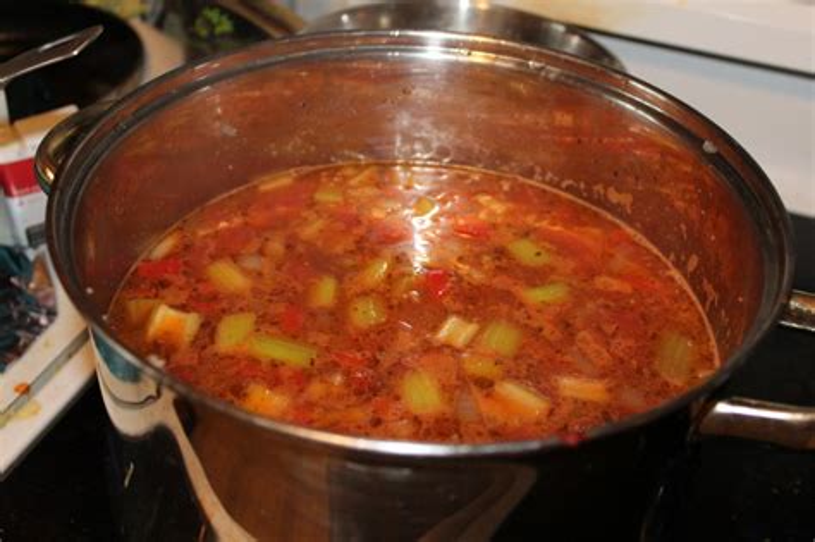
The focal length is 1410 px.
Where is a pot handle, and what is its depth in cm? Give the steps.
Pixel: (64, 143)
Edge pixels: (36, 179), (97, 102)
Size in the image = √((97 − 36)² + (179 − 102)²) = 98 px
Physical size ≈ 3.9 cm
Distance from the camera = focal length × physical size / size in the image = 1410 × 3.9 / 98 = 56.1 cm
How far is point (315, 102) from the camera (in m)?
0.705
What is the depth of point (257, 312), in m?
0.649
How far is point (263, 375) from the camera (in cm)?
60.9
